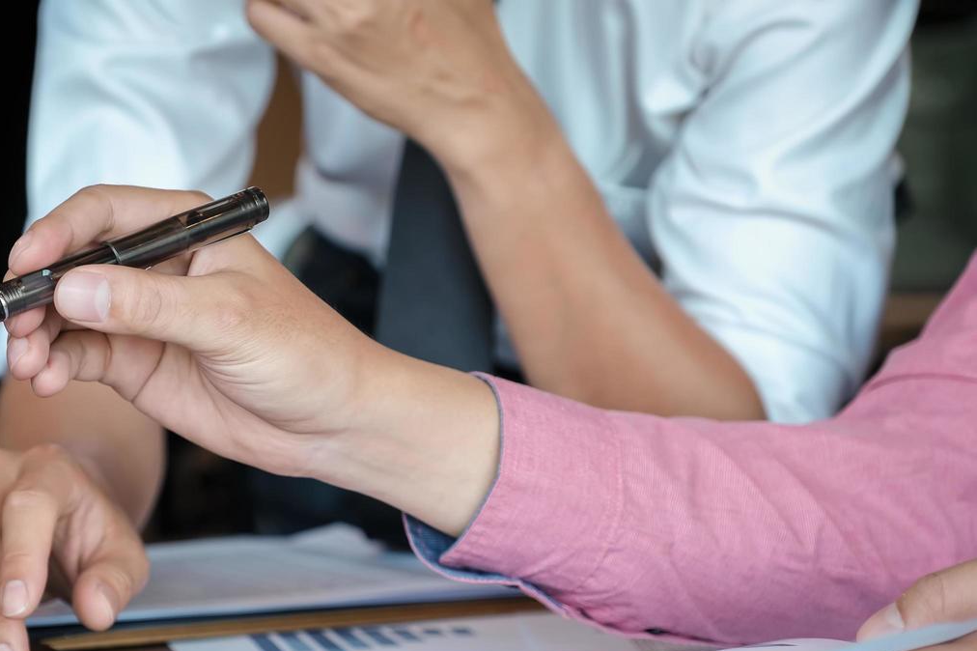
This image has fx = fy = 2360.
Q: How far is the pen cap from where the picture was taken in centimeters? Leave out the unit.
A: 70.6
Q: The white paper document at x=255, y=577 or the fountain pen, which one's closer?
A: fountain pen
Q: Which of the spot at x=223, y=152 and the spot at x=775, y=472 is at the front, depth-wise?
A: spot at x=775, y=472
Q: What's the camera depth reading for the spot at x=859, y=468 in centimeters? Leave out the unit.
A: 78.8
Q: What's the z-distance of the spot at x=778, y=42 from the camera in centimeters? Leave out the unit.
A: 98.3
